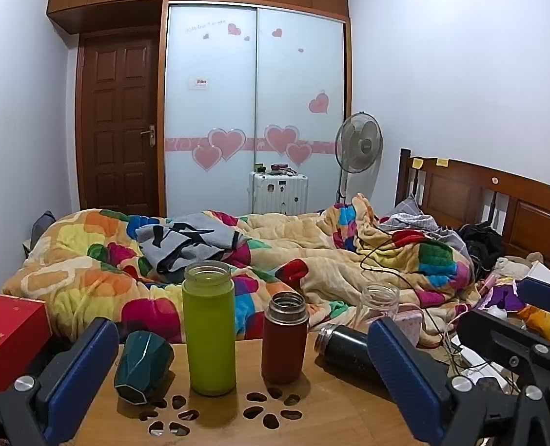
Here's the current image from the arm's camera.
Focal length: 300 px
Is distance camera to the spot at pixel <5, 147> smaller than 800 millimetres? no
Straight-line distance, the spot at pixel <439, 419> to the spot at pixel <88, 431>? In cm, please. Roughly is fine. About 38 centimetres.
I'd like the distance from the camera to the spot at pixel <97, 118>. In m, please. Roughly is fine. About 2.41 metres from the camera.
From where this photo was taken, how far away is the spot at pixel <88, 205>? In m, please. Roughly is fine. Estimated at 2.61 metres.
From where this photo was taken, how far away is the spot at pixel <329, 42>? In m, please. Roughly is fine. That's 2.24 metres.
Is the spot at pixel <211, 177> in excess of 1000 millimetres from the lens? yes
